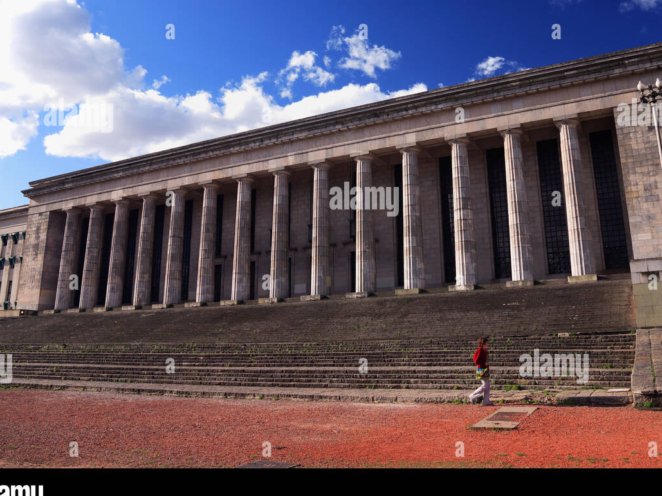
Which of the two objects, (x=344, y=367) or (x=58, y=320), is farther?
(x=58, y=320)

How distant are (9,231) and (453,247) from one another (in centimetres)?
4457

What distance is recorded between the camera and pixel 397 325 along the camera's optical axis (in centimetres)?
2206

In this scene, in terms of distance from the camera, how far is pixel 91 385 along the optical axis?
18.5 meters

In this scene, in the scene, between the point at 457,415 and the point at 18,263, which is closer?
the point at 457,415

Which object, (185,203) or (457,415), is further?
(185,203)

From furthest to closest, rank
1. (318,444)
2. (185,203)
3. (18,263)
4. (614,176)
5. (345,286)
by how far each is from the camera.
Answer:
(18,263) > (185,203) > (345,286) > (614,176) > (318,444)

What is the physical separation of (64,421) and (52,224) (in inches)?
1514

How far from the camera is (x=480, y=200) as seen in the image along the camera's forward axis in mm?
31105

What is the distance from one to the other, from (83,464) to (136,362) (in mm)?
15208

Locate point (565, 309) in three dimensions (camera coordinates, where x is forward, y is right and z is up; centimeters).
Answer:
(1985, 929, -244)

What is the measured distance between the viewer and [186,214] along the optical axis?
42026mm

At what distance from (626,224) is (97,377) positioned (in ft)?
86.7

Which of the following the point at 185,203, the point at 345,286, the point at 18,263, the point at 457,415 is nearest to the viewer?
the point at 457,415

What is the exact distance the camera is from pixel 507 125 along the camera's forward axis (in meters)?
28.0

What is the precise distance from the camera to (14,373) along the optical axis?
75.7 ft

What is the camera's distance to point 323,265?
104 feet

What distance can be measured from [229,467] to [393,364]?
10714 millimetres

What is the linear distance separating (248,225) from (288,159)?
17.8 feet

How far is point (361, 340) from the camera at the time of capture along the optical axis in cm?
2093

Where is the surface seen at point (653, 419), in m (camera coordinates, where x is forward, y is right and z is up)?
(8.38, 5.42, -2.89)

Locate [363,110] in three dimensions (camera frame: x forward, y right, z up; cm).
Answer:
(3145, 205, 854)

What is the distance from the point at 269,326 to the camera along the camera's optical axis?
25.6 metres
